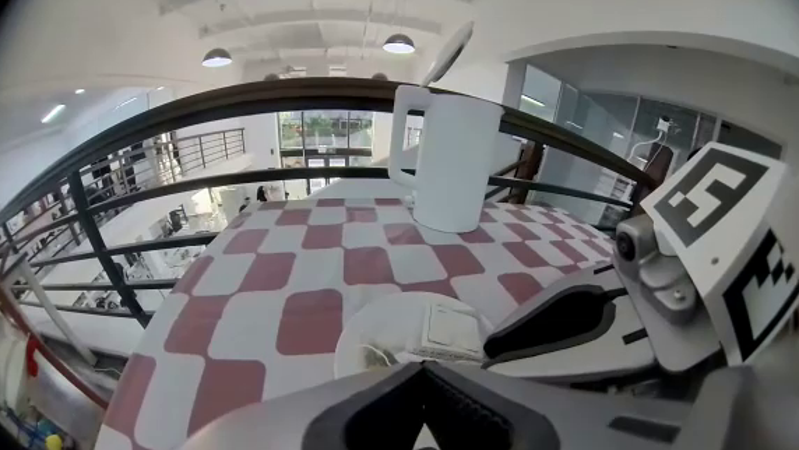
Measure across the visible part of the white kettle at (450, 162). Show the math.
True span ≈ 18.4 cm
Opposite edges: (389, 150), (491, 171)
Span in the image = √((491 - 389)² + (171 - 150)²) = 104 px
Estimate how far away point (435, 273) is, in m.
0.282
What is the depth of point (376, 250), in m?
0.311
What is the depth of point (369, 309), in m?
0.198
